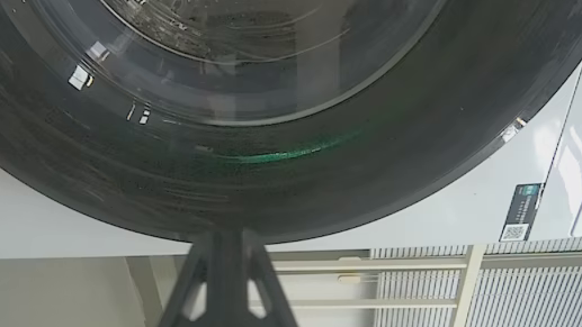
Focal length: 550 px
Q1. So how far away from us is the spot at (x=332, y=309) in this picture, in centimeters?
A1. Its depth is about 171.2 centimeters.

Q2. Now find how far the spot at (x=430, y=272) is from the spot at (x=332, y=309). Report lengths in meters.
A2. Best guess: 0.312 meters.

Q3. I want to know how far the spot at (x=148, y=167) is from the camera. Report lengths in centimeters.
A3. Around 40.2 centimeters.

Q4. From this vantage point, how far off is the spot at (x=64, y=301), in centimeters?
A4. 110.8 centimeters, roughly.

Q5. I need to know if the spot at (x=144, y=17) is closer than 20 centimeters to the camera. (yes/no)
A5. no

